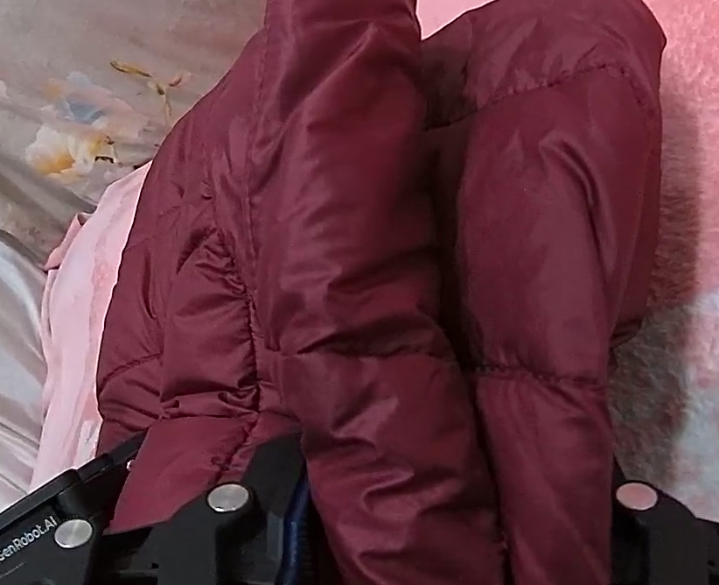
Depth-wise, the point at x=688, y=186 or the point at x=431, y=549: which comes first?
(A) the point at x=688, y=186
(B) the point at x=431, y=549
(B)
Is the point at x=687, y=484 nearer the camera than the point at x=111, y=489, or is it the reverse?
(A) the point at x=111, y=489
(B) the point at x=687, y=484
(B)
What's the range from the camera to the point at x=350, y=156?
(A) 8.8 centimeters
(B) 4.9 centimeters
(C) 2.7 centimeters
(A)
Please tell me the depth of the point at x=541, y=344 as seen from the camera.
(A) 8.4 centimeters
(B) 4.7 centimeters
(A)
Distance of the point at x=511, y=427 from the lens?
(A) 22.1 centimeters
(B) 8.2 centimeters
(C) 13.4 centimeters
(B)
